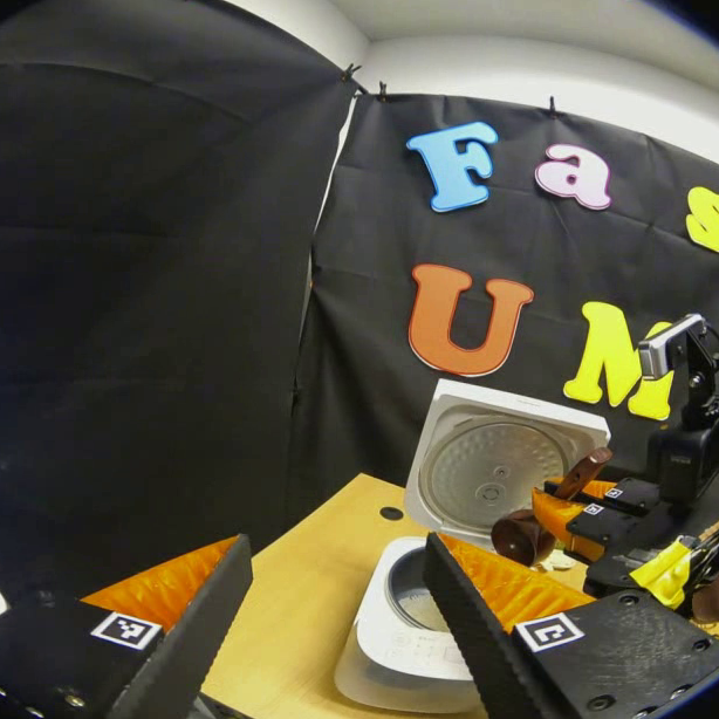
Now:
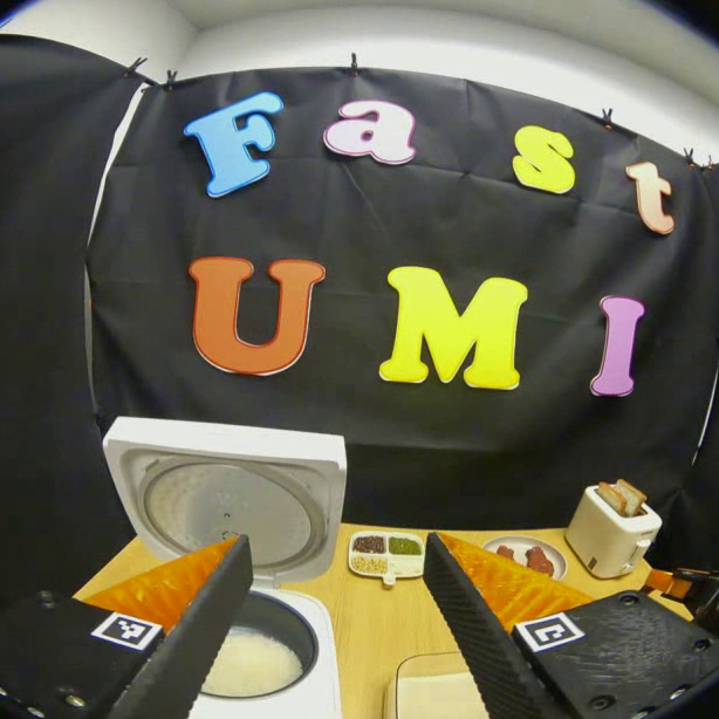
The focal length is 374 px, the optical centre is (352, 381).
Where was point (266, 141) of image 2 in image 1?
[485, 168]
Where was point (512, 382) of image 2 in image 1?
[663, 414]
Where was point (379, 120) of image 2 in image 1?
[581, 165]
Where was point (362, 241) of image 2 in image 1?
[564, 273]
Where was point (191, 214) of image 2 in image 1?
[415, 223]
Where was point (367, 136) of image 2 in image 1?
[571, 179]
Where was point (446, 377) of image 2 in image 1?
[615, 402]
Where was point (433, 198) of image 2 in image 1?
[623, 243]
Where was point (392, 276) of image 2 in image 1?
[586, 308]
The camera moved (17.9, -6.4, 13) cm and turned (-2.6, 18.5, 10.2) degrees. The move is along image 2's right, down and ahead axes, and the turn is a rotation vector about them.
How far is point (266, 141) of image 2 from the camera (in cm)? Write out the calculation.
Match in image 1: (485, 168)
Lens distortion: too large to triangulate
Depth by eye ≈ 73.4 cm
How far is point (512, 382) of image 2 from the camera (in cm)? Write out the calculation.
Match in image 1: (663, 414)
Lens distortion: too large to triangulate
Depth by eye ≈ 82.3 cm
